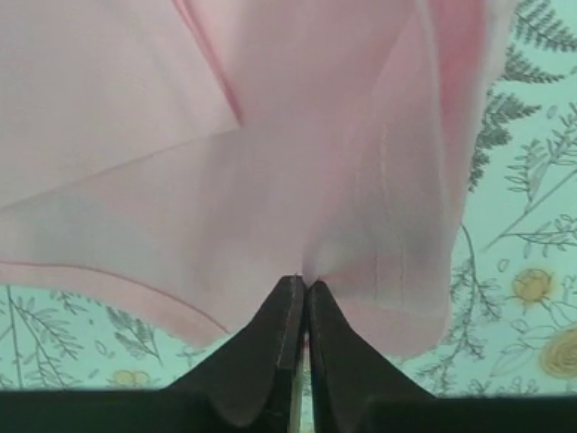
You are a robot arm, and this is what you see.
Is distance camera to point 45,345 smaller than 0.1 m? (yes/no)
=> no
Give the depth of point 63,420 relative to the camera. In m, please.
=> Close to 0.033 m.
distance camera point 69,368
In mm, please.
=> I'd estimate 273 mm.
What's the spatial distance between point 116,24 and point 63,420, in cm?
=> Roughly 17.6 cm in a straight line.
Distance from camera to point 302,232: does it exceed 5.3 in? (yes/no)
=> yes
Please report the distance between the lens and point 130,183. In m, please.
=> Around 0.220 m.
